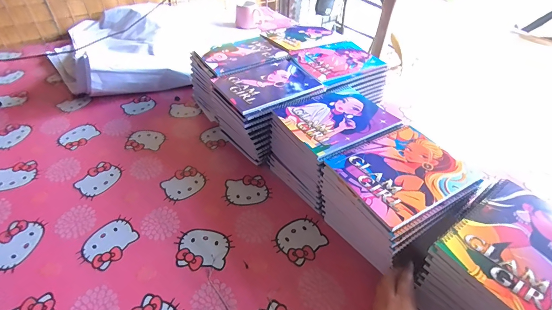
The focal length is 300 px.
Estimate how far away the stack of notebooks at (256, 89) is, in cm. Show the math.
Opposite edges: (190, 57), (270, 133)
Actual size ≈ 26.7 cm
Apparent size = √((270 − 190)² + (133 − 57)²) = 110 px
Distance = focal length × actual size / apparent size = 300 × 26.7 / 110 = 72.8 cm
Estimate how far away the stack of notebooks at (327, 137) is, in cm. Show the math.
Opposite edges: (359, 93), (281, 180)
Actual size ≈ 23.2 cm
Apparent size = √((359 − 281)² + (180 − 93)²) = 117 px
Distance = focal length × actual size / apparent size = 300 × 23.2 / 117 = 59.5 cm
